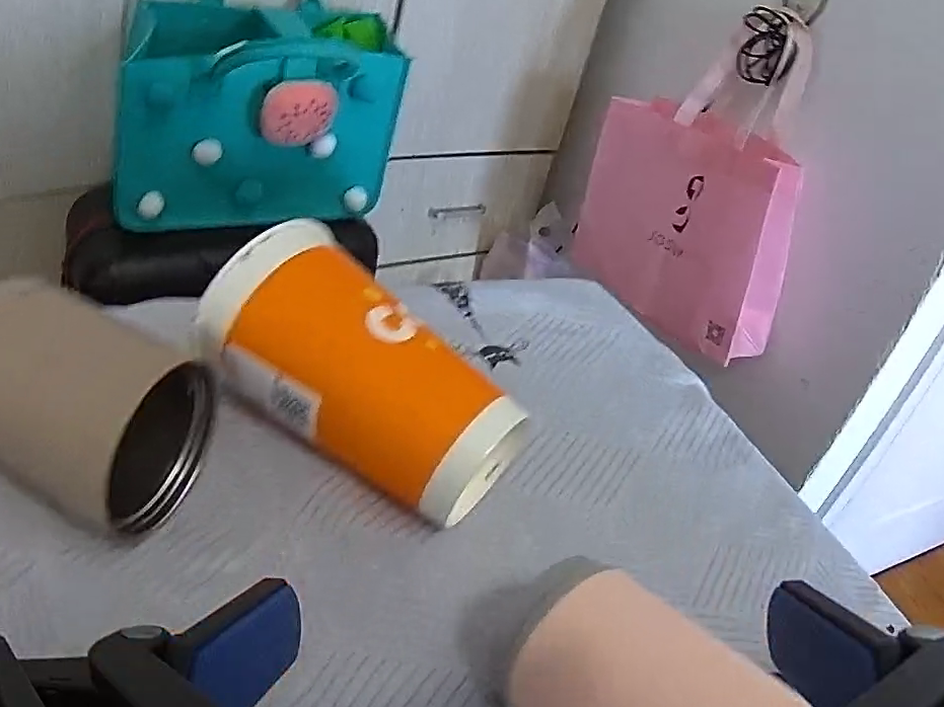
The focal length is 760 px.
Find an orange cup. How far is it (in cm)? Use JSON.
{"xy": [300, 331], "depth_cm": 29.4}
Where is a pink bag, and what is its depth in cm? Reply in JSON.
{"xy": [688, 199], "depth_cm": 90.7}
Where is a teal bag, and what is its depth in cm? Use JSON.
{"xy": [249, 111], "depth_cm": 64.3}
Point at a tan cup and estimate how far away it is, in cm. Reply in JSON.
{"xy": [91, 413], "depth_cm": 22.4}
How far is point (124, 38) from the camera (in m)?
0.675
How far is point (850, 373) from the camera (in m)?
0.835
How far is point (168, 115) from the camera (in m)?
0.602
